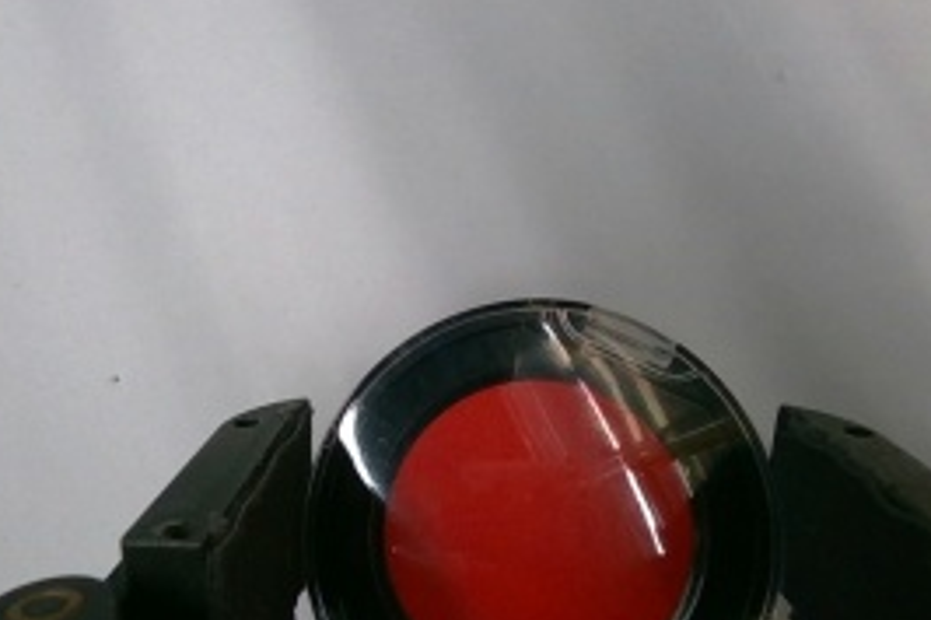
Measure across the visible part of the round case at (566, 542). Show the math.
True size ≈ 5.1 cm
Endpoints: (309, 542), (775, 542)
Size in pixels = 775 − 309 = 466 px
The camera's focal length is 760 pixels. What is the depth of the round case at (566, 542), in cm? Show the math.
Distance from the camera = focal length × true size ÷ size in pixels = 760 × 5.1 ÷ 466 = 8.3 cm
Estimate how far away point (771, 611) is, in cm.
8.3
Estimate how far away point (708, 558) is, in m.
0.083
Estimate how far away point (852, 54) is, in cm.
13.6
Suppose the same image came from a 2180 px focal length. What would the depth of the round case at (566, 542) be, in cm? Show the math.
Distance from the camera = focal length × true size ÷ size in pixels = 2180 × 5.1 ÷ 466 = 23.9 cm
